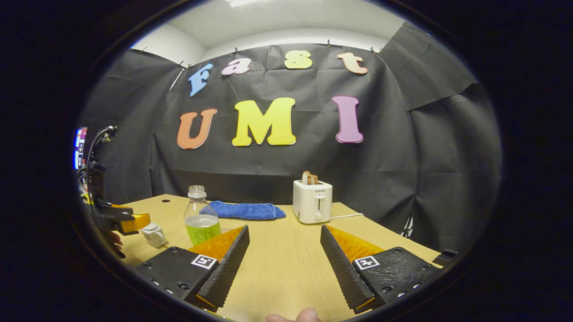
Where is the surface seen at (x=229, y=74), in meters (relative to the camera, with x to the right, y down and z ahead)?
(-0.457, -0.803, 0.844)

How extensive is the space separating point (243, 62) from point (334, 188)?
4.196 feet

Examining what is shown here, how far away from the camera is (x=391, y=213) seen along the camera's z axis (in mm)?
630

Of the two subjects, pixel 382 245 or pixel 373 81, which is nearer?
pixel 382 245

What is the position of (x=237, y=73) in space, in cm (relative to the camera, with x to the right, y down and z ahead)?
(-39.2, -79.9, 84.5)

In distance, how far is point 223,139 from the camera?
2.559 ft

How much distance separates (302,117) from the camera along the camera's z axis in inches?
29.45

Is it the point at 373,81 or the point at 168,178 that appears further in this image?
the point at 168,178

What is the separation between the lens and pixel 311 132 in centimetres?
73.0

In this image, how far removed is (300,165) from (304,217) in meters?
0.320

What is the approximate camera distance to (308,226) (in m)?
0.475

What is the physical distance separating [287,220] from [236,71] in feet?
3.933

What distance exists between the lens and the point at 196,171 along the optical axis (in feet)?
2.513

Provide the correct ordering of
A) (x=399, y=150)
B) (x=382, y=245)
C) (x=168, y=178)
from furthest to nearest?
1. (x=168, y=178)
2. (x=399, y=150)
3. (x=382, y=245)

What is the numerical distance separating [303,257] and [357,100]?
87.1 cm

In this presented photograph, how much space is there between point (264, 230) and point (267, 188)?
32.4cm

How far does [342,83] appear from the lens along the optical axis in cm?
74.3

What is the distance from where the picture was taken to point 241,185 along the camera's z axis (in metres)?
0.754

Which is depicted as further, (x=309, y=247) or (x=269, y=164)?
(x=269, y=164)

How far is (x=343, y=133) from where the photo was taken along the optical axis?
2.234ft

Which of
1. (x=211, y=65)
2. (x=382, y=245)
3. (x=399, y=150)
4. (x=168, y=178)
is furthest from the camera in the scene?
(x=211, y=65)

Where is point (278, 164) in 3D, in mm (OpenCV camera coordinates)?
(-47, 1, 741)

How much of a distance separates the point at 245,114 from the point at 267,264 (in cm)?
83.1
